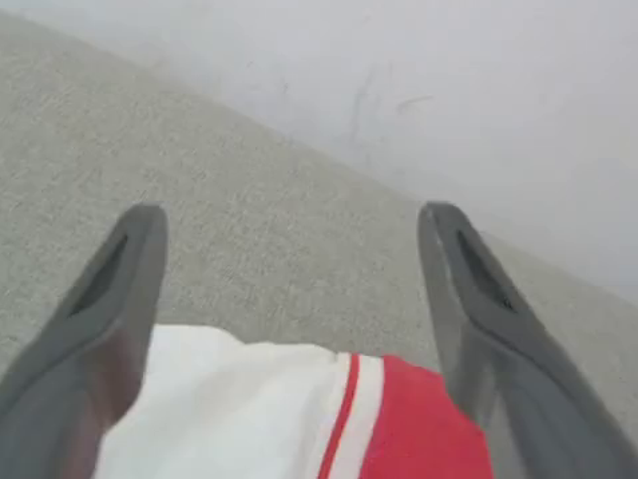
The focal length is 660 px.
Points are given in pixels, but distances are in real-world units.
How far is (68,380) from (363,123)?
1.495 ft

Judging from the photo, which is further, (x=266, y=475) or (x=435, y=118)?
(x=435, y=118)

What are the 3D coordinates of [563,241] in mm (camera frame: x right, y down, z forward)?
(201, 2, 552)

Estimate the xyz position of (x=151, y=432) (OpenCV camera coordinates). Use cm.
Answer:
(-5.2, 6.0, 21.9)

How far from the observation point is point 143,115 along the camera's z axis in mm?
339

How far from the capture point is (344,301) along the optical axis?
29.5cm

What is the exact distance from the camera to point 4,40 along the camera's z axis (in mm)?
349

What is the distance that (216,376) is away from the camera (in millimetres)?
242

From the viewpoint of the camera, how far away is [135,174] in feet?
0.99

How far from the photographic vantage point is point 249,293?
0.901 ft

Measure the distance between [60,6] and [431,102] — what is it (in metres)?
0.30

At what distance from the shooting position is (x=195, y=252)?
280mm

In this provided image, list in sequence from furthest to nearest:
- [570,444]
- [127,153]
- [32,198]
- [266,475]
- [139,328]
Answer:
1. [127,153]
2. [32,198]
3. [266,475]
4. [139,328]
5. [570,444]

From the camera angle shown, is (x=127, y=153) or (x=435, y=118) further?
(x=435, y=118)

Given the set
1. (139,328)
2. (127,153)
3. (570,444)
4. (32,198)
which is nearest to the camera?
(570,444)

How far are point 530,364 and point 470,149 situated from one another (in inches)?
17.83

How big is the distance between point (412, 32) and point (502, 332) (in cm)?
41.1

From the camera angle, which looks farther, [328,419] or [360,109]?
[360,109]

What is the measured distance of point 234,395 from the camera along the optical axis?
239 millimetres

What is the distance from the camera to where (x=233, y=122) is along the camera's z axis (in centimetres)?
37.3

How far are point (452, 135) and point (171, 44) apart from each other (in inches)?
9.07

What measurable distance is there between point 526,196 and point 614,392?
23.0 centimetres

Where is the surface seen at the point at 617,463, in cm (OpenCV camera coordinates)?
(2.8, 2.1, 6.6)
